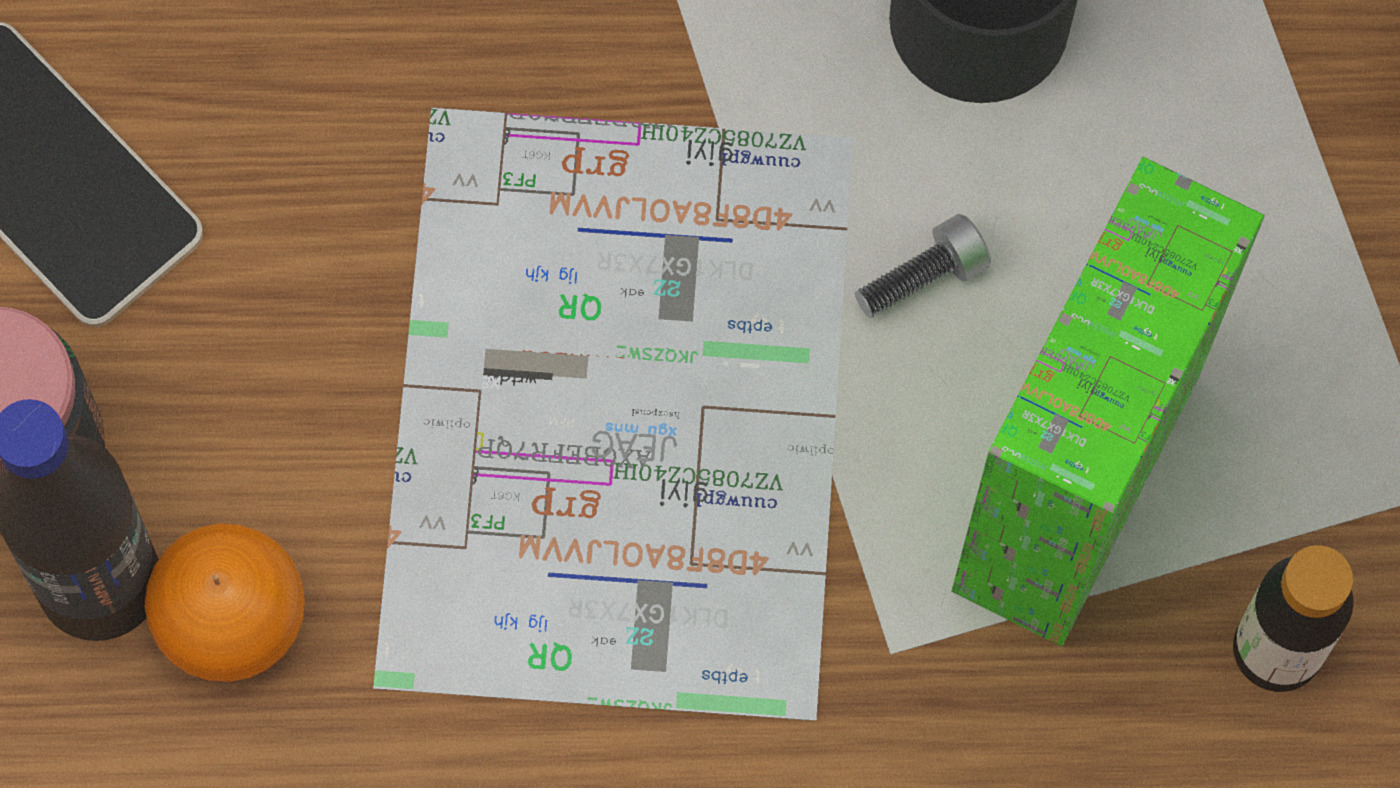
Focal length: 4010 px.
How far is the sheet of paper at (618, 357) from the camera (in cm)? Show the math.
Real size ≈ 29.6 cm
Edge pixels: (594, 703), (636, 122)
Size in the image = √((636 − 594)² + (703 − 122)²) = 583 px
Distance = focal length × real size / size in the image = 4010 × 29.6 / 583 = 203.6 cm
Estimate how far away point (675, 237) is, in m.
1.97
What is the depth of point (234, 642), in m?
1.85
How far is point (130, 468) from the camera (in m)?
1.93
